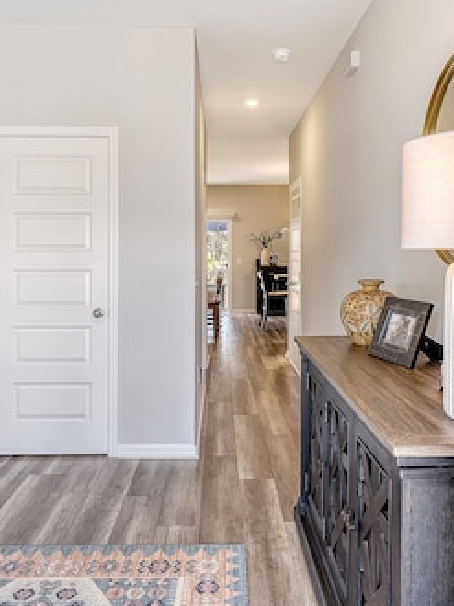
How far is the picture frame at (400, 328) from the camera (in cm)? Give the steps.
Edges: (410, 299), (389, 363)
Real size ≈ 22.2 cm
Size in the image = sqrt((410 - 389)^2 + (363 - 299)^2) = 67 px
Focal length ≈ 510 px
Distance from the camera = focal length * real size / size in the image = 510 * 22.2 / 67 = 169.0 cm
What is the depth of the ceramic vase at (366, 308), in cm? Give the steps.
Edges: (383, 280), (351, 342)
Real size ≈ 26.7 cm
Size in the image = sqrt((383 - 351)^2 + (342 - 280)^2) = 70 px
Distance from the camera = focal length * real size / size in the image = 510 * 26.7 / 70 = 194.5 cm
